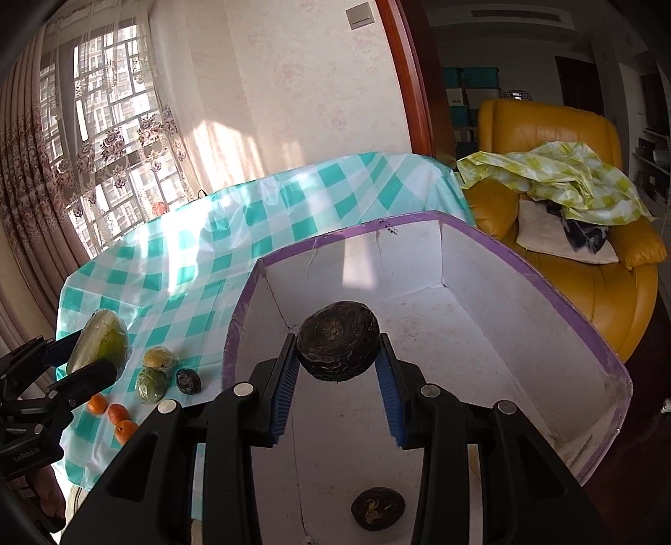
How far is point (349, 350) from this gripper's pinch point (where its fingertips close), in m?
0.029

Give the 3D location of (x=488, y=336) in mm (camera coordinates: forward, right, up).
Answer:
(263, 179, -69)

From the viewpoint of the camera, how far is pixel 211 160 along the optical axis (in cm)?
102.9

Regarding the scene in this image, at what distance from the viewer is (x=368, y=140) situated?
78.4 centimetres

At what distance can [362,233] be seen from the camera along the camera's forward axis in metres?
0.323

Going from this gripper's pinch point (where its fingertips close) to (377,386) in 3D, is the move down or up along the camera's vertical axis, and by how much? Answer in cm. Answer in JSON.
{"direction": "down", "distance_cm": 7.9}

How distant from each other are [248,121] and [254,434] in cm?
133.0

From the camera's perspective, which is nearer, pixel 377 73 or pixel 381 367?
pixel 381 367

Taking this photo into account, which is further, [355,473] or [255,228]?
[255,228]

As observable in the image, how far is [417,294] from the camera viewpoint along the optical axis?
1.173 feet

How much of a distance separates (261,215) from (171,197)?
3.687 feet

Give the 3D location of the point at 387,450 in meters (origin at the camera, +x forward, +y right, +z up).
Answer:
(0.195, 0.046, -0.158)

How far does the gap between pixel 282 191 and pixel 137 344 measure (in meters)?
0.511

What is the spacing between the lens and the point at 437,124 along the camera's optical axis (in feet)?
2.160

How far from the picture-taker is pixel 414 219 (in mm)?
316

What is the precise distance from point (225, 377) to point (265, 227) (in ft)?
1.714

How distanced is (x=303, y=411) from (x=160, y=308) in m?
0.468

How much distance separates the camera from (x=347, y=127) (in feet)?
2.633

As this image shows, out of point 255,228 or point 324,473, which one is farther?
point 255,228

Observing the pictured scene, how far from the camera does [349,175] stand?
60.9cm

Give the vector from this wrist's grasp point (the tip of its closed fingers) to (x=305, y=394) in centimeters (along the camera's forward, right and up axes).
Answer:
(13.8, -3.7, -9.3)

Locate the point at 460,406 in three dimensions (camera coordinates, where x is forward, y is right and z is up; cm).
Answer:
(6.8, 3.9, -4.1)

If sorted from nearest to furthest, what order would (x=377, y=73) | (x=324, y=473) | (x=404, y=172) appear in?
(x=324, y=473) < (x=404, y=172) < (x=377, y=73)

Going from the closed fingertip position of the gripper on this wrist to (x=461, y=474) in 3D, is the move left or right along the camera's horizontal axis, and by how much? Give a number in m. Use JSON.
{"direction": "right", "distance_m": 0.028}

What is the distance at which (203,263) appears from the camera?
622 millimetres

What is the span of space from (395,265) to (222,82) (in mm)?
1198

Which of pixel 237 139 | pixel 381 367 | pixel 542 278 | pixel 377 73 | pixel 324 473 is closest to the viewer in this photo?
pixel 381 367
